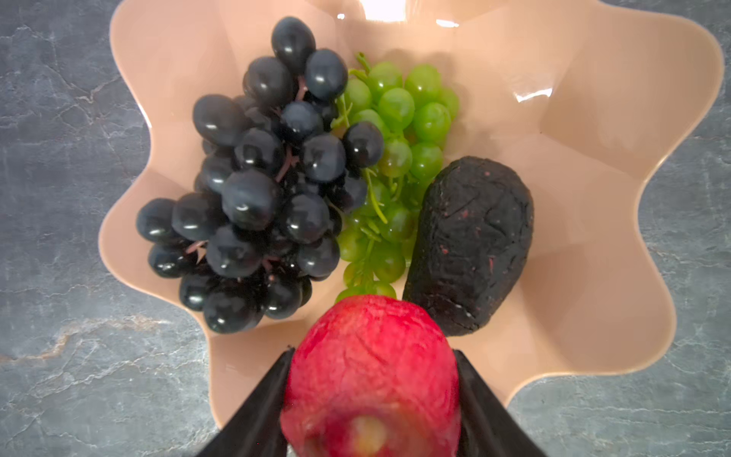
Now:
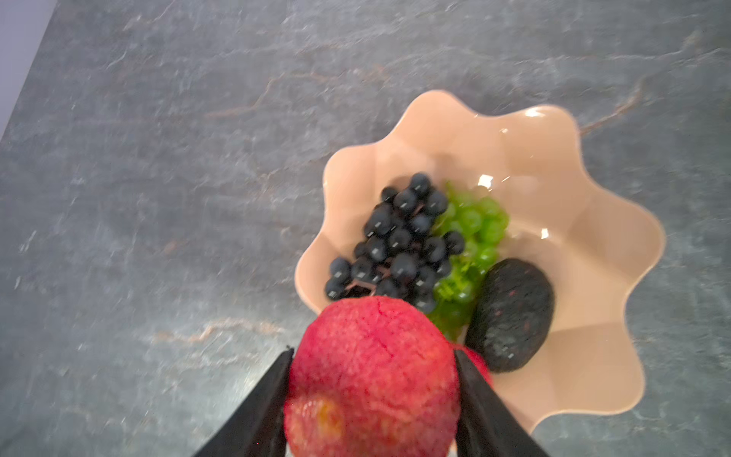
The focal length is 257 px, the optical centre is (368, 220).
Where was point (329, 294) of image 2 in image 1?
[161, 266]
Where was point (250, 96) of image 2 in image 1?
out of view
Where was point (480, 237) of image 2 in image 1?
[415, 134]
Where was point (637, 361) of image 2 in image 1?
[664, 288]
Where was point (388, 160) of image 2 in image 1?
[249, 21]
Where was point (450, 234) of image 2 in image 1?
[352, 130]
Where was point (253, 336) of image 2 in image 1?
[127, 337]
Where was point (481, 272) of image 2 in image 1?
[422, 190]
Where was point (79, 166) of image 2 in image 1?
out of view
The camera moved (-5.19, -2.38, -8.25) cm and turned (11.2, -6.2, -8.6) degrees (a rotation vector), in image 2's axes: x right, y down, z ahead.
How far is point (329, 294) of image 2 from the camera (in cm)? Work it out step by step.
In image 1: (161, 266)
Lens distortion: small
Corrected for the turn = (161, 266) rotated by (-11.2, 6.2, 8.6) degrees = (188, 285)
Parallax in x = 188 − 329 = -141 px
Pixels from centre = 188 − 368 = -180 px
Depth = (focal length × move right − pixels from centre × move ahead) ÷ parallax = (257 × (-5.19) − (-180) × (-8.25)) ÷ (-141) = (-1333.83 − 1485) ÷ (-141) = -2818.83 ÷ (-141) = 20.0 cm
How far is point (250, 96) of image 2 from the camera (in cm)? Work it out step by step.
In image 1: out of view, so can't triangulate
Depth by eye ≈ 33.7 cm
